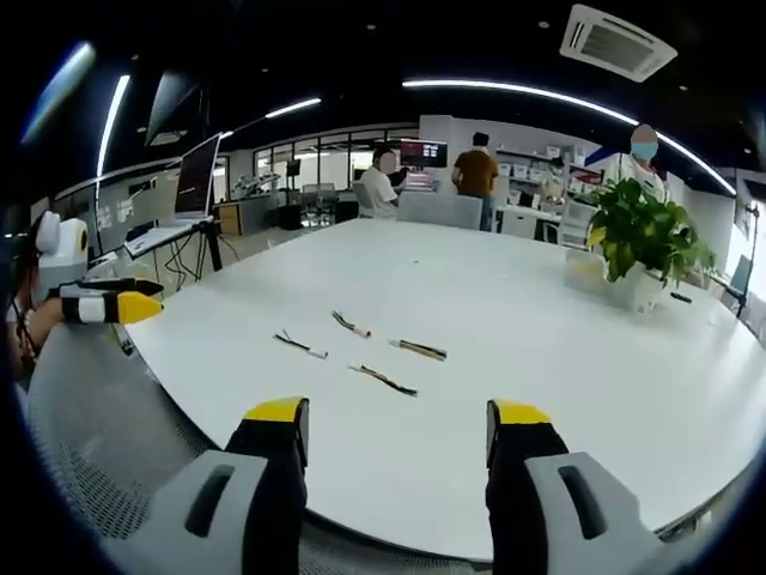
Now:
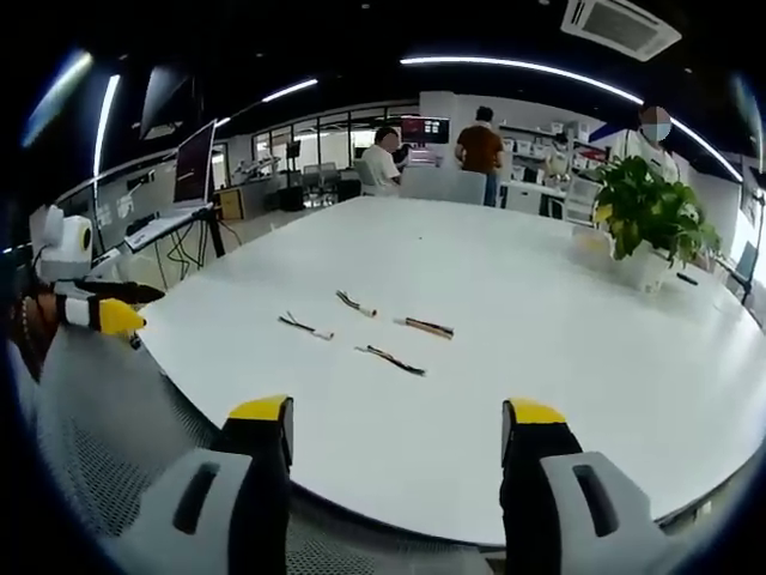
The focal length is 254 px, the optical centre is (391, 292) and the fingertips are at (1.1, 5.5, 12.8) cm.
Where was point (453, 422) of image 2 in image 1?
[443, 440]
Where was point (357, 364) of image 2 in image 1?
[350, 384]
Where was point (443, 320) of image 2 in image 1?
[436, 344]
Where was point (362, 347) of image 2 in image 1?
[356, 367]
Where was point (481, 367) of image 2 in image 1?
[473, 388]
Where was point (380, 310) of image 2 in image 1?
[374, 332]
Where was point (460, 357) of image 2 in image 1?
[452, 378]
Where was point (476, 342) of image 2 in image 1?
[468, 362]
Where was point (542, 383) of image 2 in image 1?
[533, 397]
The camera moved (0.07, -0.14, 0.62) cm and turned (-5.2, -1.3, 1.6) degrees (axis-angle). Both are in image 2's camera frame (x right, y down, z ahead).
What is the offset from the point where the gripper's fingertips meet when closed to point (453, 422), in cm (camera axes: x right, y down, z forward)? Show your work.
In image 1: (443, 440)
Lens distortion: too large to triangulate
Depth ~ 20.9 cm
Right of the camera ~ 5.7 cm
Down from the camera ~ 12.1 cm
Offset = (right, down, depth) - fingertips = (5.7, 12.1, 20.9) - (1.1, 5.5, 12.8) = (4.6, 6.6, 8.1) cm
Would closing now pinch that exact spot? no
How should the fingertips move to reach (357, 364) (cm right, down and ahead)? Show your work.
In image 1: (350, 384)
Lens distortion: small
Corrected for the turn = (350, 384) rotated by (5.2, 1.3, -1.6) degrees = (359, 359)
Shift in y = 359 - 364 = -5 px, too small to triangulate
Depth ~ 27.7 cm
Right of the camera ~ -3.9 cm
Down from the camera ~ 8.2 cm
Offset = (right, down, depth) - fingertips = (-3.9, 8.2, 27.7) - (1.1, 5.5, 12.8) = (-5.0, 2.7, 14.9) cm
Would closing now pinch that exact spot? no
